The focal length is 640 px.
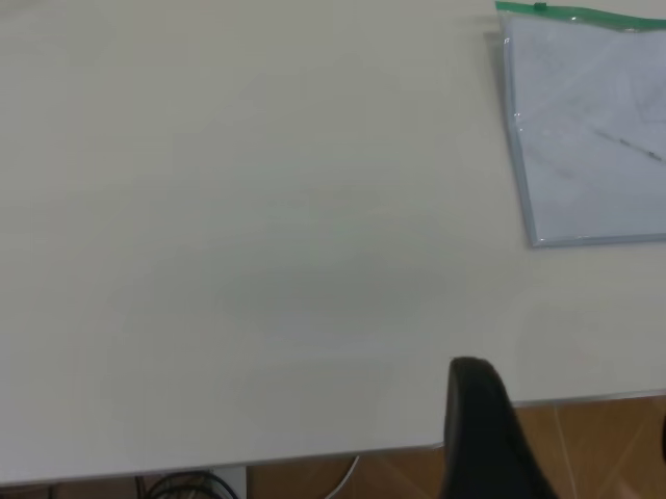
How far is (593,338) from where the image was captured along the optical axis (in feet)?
1.552

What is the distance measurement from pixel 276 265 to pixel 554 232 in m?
0.222

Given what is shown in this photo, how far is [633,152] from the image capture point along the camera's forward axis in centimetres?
53.9

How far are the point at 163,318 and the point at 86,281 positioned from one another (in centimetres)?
6.8

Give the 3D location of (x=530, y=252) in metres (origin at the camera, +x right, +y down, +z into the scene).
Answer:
(0.149, -0.004, 0.502)

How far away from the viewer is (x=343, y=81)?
57.0 cm

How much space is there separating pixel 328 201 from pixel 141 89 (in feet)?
0.648

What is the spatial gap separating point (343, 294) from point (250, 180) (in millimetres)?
127

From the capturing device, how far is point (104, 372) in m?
0.459

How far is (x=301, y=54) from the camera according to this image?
0.582 m

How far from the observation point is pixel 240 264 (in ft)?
1.623

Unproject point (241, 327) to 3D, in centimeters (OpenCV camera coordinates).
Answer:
(-7.3, 5.3, 47.3)

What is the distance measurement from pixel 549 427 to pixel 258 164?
1.048 metres

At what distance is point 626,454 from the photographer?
132.7cm

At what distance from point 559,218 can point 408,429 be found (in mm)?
210

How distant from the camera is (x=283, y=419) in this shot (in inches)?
17.55

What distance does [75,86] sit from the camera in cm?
56.3

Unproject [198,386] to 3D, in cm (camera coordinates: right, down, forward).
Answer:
(-10.1, 9.2, 45.5)
